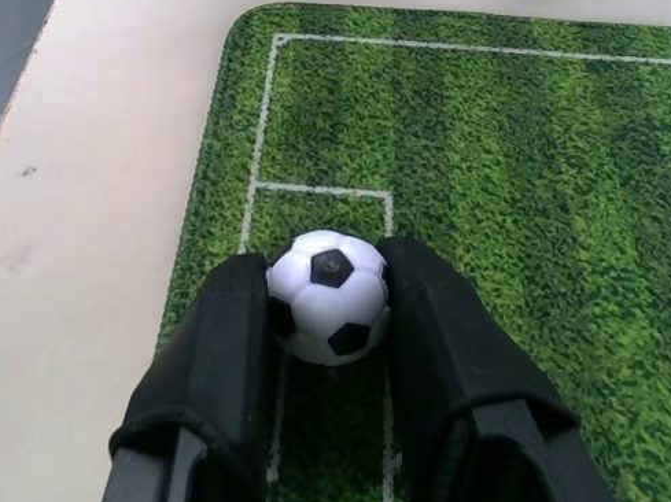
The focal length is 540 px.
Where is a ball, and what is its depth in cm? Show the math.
Pixel: (331, 296)
Endpoints: (324, 230), (332, 366)
Size in the image = √((332 - 324)² + (366 - 230)²) = 136 px
Physical size ≈ 2.1 cm
Distance = focal length × physical size / size in the image = 540 × 2.1 / 136 = 8.3 cm
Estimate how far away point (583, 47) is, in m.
0.137
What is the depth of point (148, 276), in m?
0.105
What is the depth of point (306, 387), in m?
0.092
